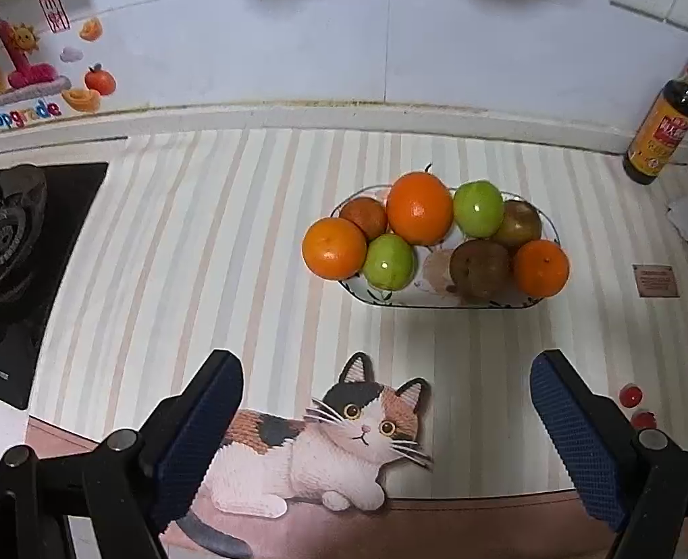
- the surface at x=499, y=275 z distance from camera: 39.9 centimeters.
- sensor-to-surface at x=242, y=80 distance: 51.8 centimeters.
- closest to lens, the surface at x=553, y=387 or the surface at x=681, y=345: The surface at x=553, y=387.
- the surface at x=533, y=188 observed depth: 51.5 centimeters.
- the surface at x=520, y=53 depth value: 43.0 centimeters.
